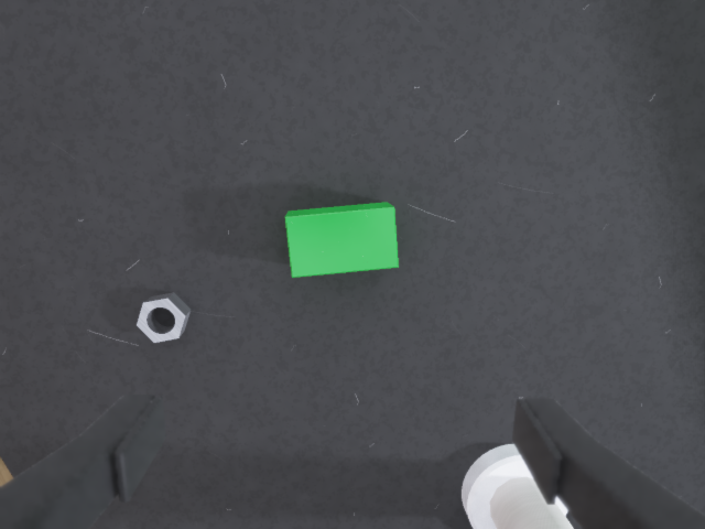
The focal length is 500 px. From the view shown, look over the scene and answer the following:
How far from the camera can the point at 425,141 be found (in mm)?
377

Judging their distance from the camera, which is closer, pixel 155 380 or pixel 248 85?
pixel 248 85

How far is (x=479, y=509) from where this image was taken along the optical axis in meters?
0.423

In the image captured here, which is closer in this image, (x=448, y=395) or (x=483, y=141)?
(x=483, y=141)

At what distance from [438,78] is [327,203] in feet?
0.403

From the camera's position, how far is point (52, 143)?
0.361 m

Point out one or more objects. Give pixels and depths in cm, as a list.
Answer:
- block [342, 239]: 34.7 cm
- nut [154, 326]: 38.4 cm

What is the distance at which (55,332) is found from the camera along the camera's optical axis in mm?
389

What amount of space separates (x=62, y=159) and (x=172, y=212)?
0.085m

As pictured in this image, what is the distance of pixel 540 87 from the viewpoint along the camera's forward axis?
374mm

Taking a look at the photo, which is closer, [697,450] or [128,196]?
[128,196]

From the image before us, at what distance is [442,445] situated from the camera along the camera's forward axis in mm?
431

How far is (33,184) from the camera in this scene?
14.41 inches

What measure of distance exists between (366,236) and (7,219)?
0.872ft

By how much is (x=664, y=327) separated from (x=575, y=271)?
9.6cm

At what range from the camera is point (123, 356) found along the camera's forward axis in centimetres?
39.7

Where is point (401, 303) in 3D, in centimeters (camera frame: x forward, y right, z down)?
(40.2, 3.9, 3.1)

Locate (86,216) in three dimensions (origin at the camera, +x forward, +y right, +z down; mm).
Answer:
(373, -198, -36)
